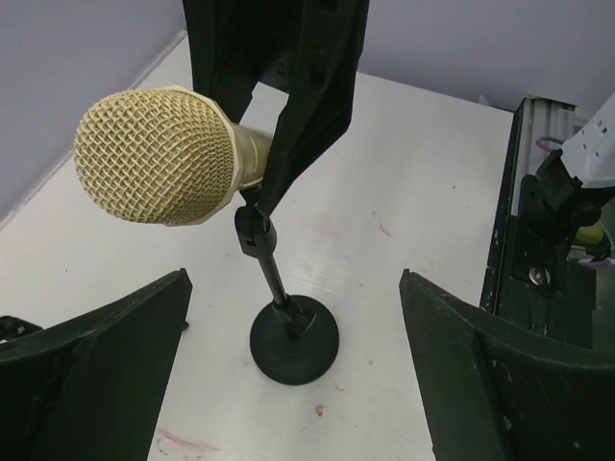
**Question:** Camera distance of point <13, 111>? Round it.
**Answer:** 22 in

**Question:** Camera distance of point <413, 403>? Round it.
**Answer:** 18 in

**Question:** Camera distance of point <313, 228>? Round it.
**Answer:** 23 in

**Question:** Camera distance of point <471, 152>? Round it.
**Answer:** 26 in

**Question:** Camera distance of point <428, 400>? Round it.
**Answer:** 5 in

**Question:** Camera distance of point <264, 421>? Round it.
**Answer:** 17 in

